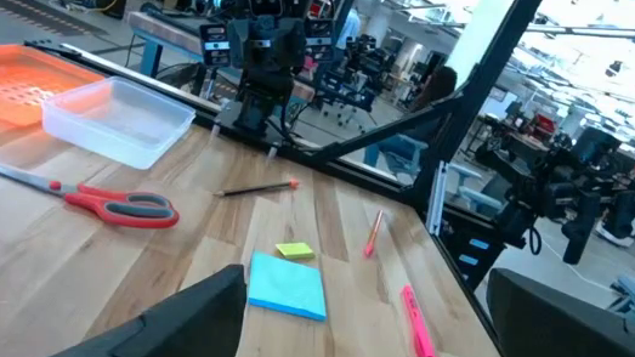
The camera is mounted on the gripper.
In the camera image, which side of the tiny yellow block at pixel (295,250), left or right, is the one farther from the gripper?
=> left
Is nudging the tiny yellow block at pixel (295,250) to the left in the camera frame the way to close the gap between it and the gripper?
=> no
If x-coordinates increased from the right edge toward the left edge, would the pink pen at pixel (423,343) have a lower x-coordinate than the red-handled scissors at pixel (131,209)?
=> yes
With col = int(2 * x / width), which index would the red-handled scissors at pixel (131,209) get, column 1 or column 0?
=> column 0
